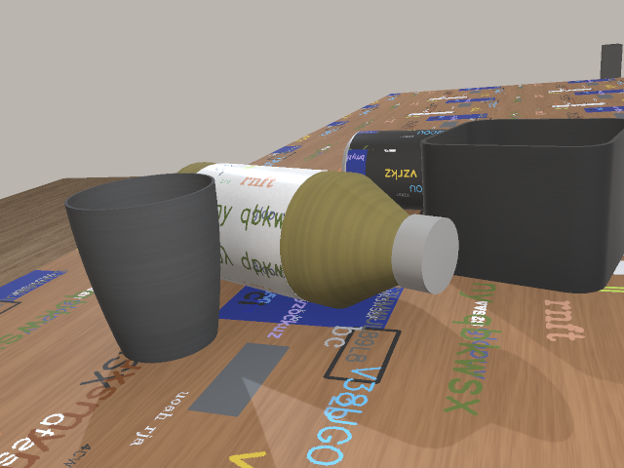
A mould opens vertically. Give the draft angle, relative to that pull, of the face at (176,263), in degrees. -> 6
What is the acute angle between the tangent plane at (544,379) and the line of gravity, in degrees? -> 90
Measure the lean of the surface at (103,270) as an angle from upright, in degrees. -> 6
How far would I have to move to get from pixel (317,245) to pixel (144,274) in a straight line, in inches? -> 2.6
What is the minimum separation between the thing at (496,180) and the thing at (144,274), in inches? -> 4.0
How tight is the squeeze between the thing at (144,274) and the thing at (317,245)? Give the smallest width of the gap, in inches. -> 0.4
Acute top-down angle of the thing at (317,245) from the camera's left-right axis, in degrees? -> 40
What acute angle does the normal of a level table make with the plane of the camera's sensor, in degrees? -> 18
